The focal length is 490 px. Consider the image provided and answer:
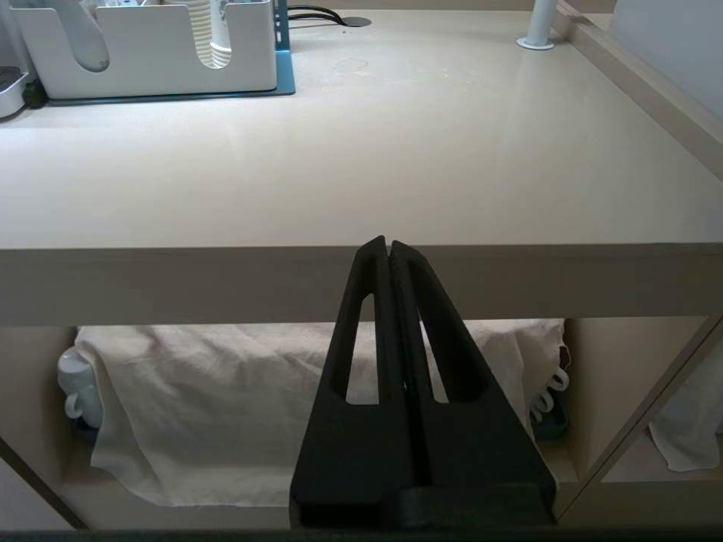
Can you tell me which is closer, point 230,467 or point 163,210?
point 163,210

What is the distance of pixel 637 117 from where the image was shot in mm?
588

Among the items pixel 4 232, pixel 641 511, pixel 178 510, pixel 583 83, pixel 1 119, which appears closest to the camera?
pixel 4 232

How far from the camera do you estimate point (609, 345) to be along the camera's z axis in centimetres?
67.1

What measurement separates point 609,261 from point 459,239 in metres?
0.132

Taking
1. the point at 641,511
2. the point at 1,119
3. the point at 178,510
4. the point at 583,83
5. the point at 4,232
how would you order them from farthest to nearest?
1. the point at 641,511
2. the point at 178,510
3. the point at 583,83
4. the point at 1,119
5. the point at 4,232

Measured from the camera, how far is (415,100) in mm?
604

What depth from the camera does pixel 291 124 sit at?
54.7 cm

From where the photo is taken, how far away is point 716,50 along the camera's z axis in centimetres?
53.6

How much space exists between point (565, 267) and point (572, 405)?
43.8 centimetres

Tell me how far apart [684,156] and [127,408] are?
0.774 meters

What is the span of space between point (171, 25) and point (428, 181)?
1.110 ft

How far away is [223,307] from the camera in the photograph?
17.11 inches

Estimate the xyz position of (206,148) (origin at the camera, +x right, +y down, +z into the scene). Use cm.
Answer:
(-16.0, -12.6, 50.2)

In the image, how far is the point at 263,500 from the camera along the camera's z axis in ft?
2.392

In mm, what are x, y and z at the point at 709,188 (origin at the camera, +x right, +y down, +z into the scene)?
(330, -78, 476)

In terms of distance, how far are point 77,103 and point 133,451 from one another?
49.8 cm

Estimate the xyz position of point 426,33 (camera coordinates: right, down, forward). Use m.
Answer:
(0.104, -0.384, 0.800)

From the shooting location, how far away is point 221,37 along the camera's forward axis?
0.560 m

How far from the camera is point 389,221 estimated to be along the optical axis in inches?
16.49

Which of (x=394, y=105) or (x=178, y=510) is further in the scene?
(x=178, y=510)

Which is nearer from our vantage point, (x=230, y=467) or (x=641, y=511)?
(x=230, y=467)

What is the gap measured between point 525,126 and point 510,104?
0.185 feet
